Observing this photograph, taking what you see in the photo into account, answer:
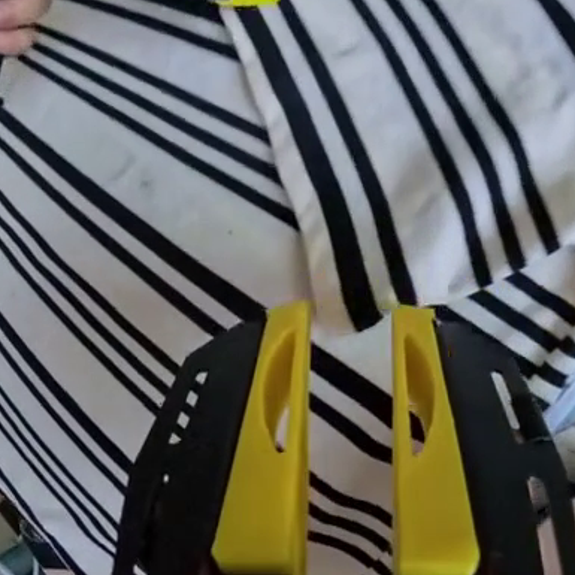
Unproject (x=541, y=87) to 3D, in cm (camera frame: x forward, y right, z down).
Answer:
(27.7, 19.6, -16.7)

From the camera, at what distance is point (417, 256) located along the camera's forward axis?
0.317 metres

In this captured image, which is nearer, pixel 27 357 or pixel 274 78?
pixel 274 78

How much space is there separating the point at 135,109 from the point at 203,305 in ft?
0.779

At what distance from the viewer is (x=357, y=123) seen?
34.0 centimetres

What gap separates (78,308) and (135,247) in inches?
4.46

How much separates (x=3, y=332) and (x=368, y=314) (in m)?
0.517

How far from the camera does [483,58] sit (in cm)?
29.5

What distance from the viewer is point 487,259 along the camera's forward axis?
0.300m

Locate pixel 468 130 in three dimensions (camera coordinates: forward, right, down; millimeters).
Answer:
(302, 139, -128)

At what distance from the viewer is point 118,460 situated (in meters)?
0.451

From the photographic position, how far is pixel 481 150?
297 mm

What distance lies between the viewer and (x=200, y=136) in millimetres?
406

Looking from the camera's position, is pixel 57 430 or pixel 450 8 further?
pixel 57 430

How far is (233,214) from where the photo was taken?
39.1cm

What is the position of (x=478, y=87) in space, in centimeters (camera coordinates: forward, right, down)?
(29.8, 14.8, -16.6)

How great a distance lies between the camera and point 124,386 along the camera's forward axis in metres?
0.444

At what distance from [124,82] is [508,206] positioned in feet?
1.418

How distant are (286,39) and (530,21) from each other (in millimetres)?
219

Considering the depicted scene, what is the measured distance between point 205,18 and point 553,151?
373 mm
